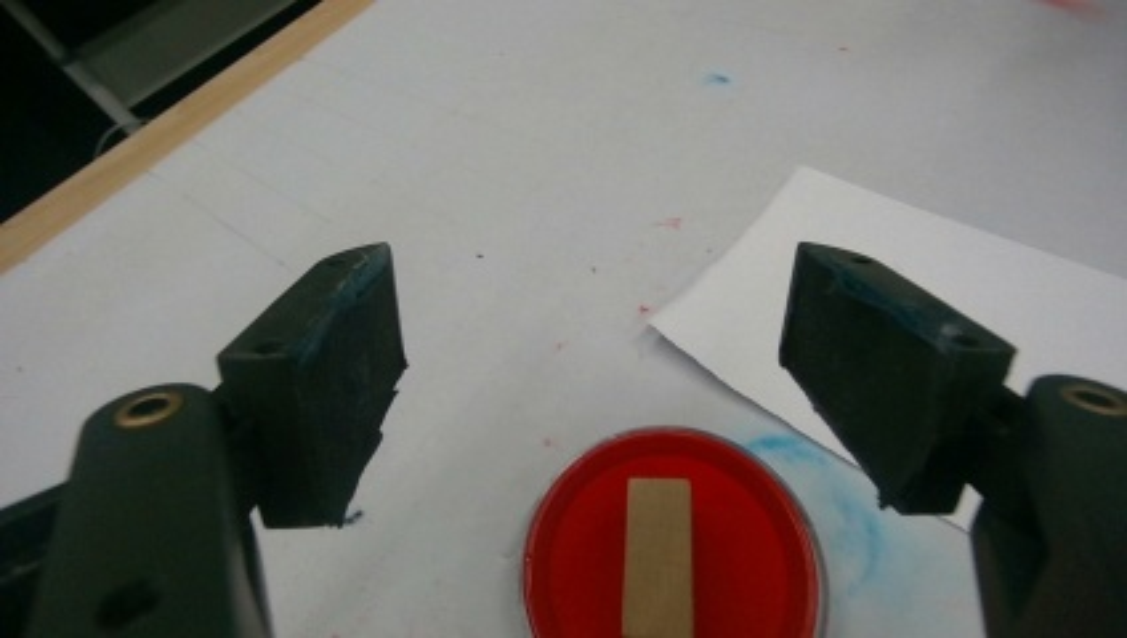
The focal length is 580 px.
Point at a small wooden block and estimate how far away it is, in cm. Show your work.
Position in the image: (660, 498)
Endpoints: (625, 558), (689, 558)
Size in the image = 689 - 625 = 64 px
Actual size ≈ 1.4 cm
Depth = focal length · actual size / size in the image = 580 · 1.4 / 64 = 12.7 cm
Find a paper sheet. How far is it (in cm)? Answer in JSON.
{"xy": [1043, 299], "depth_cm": 18.2}
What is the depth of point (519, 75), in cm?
31.3
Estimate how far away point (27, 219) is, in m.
0.36
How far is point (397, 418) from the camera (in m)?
0.21
